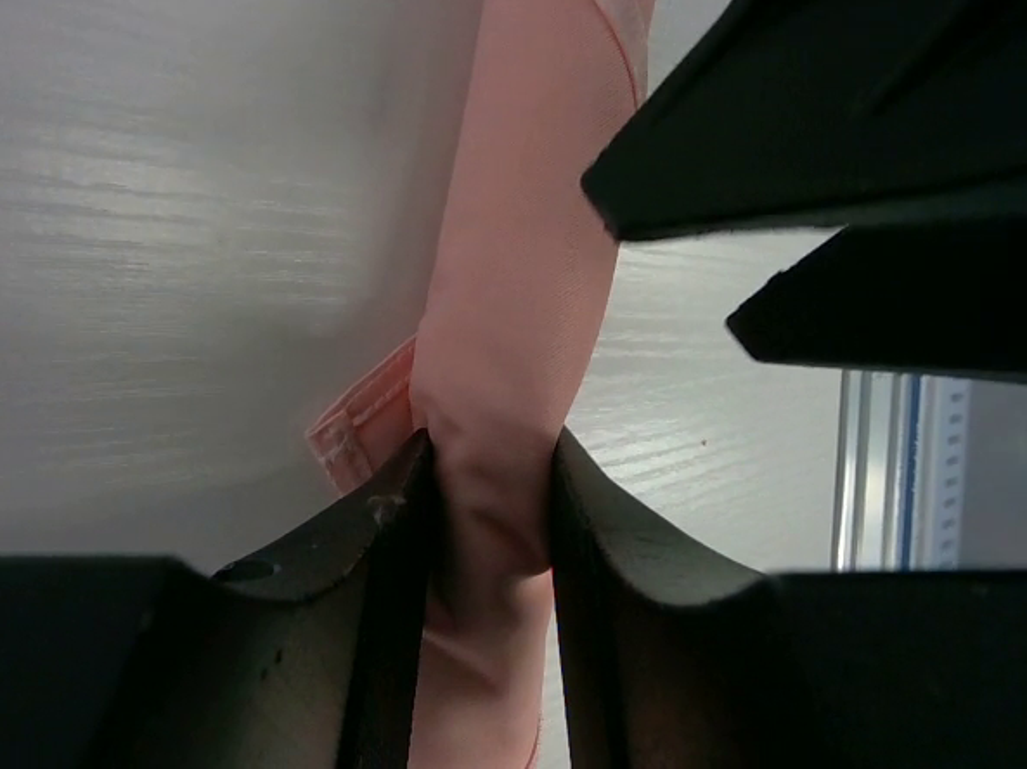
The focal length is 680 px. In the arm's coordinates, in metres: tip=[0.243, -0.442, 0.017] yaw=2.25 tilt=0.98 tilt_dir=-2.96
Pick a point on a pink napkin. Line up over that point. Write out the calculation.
Pink napkin: pixel (487, 378)
Where the gripper would land: (458, 434)
Error right in the image ≈ -0.012 m (as if seen from straight overhead; perspective puts the point's pixel right of the landing spot)
Error up in the image ≈ 0.016 m
Image right, in the arm's axes = (cos(yaw), sin(yaw)) = (cos(2.25), sin(2.25)) = (-0.628, 0.778)
Image up, in the arm's axes = (-sin(yaw), cos(yaw)) = (-0.778, -0.628)
Move = error right * image right + error up * image up = -0.012 * (-0.628, 0.778) + 0.016 * (-0.778, -0.628) = (-0.005, -0.019) m
Target = tip + move = (0.243, -0.442) + (-0.005, -0.019) = (0.238, -0.461) m
Length of the move = sqrt((-0.005)^2 + (-0.019)^2) = 0.01965 m
Lined up to begin with (within 0.02 m)? 0.01965 < 0.02, so yes
